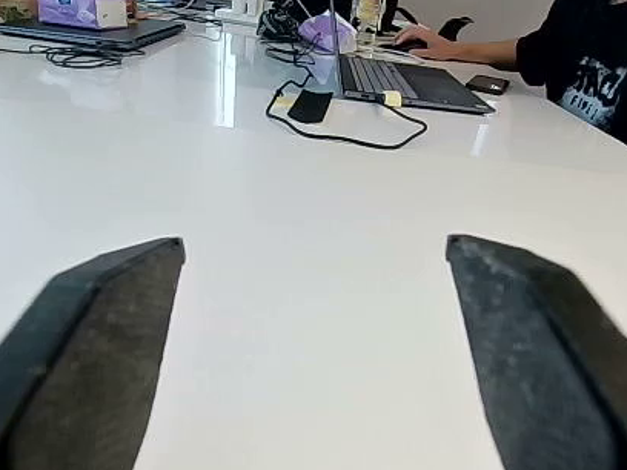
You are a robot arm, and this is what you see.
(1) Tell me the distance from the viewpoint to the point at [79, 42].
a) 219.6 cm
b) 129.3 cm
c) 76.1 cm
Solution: c
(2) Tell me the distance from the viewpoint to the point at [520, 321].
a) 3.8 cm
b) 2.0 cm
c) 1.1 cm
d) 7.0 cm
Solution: d
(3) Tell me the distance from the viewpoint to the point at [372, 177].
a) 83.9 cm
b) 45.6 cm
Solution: b
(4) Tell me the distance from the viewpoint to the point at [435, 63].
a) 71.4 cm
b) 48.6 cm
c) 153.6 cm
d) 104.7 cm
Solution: d
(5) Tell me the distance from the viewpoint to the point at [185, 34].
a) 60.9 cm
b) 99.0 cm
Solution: b
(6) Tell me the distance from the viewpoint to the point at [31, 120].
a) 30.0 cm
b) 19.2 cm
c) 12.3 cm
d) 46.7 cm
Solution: d
